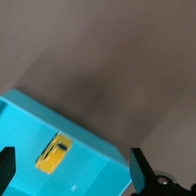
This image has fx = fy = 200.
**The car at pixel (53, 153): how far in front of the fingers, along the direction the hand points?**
0.245 m

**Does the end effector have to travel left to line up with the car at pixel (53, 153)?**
yes

